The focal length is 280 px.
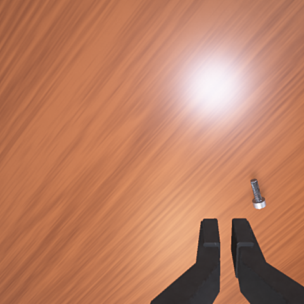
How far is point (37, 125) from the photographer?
0.813ft

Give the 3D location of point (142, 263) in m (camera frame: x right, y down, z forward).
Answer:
(-0.008, 0.109, 0.277)

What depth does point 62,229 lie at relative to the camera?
0.914ft

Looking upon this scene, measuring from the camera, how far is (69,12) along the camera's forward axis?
0.214m

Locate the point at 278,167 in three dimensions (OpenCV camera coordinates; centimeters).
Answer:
(10.8, 1.4, 22.2)

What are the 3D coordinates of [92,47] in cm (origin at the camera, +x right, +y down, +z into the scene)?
(-4.3, -7.9, 21.9)

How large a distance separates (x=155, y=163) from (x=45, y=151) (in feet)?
0.309

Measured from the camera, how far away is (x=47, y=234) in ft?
0.928

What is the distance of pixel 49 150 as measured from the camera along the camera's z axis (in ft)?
0.832

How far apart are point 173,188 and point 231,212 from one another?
2.28 inches

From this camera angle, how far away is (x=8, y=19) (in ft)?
0.734

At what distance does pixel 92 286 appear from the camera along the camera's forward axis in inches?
11.67

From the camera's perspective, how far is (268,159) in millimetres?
222

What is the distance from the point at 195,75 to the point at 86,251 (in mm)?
195

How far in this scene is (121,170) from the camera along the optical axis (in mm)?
248

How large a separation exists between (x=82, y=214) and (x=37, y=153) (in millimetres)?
68
